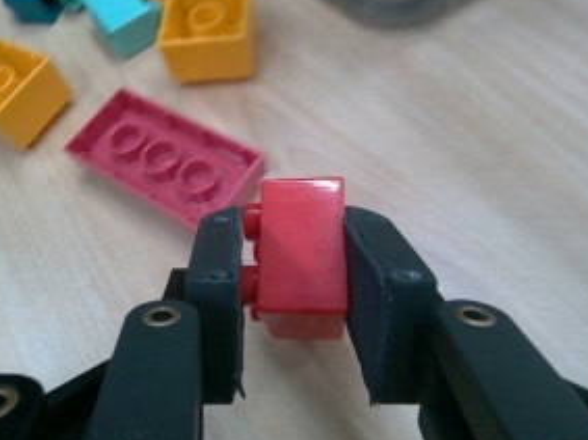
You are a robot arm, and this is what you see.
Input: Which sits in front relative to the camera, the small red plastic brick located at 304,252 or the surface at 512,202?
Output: small red plastic brick located at 304,252
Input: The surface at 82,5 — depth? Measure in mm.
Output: 198
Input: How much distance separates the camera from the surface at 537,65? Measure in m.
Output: 0.163
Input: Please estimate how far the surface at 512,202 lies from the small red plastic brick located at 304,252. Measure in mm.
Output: 78
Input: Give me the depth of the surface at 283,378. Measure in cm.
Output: 12.2
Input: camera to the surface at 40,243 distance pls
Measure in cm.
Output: 14.8
